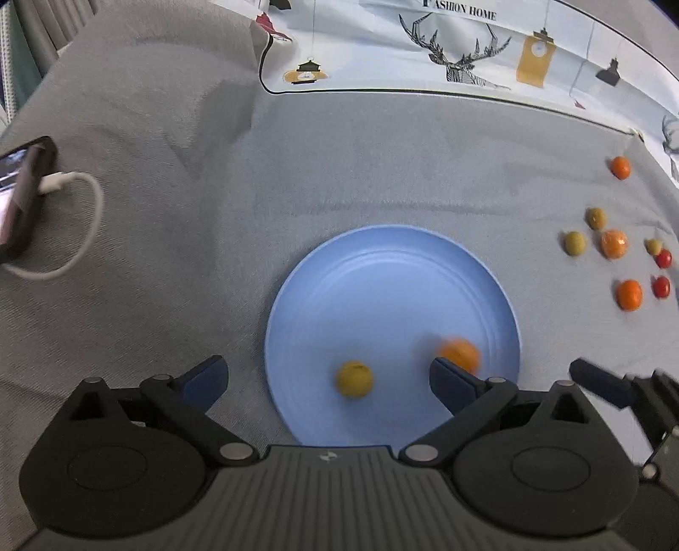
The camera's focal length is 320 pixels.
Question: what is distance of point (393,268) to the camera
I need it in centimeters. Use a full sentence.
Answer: Looking through the camera, point (393,268) is about 26 cm away.

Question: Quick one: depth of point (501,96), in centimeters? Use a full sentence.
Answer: Seen from the camera, point (501,96) lies at a depth of 35 cm.

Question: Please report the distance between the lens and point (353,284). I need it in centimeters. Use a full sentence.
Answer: The distance from the camera to point (353,284) is 25 cm.

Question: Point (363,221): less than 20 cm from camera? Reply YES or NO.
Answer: NO.

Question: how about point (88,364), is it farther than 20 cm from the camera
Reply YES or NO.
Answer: NO.

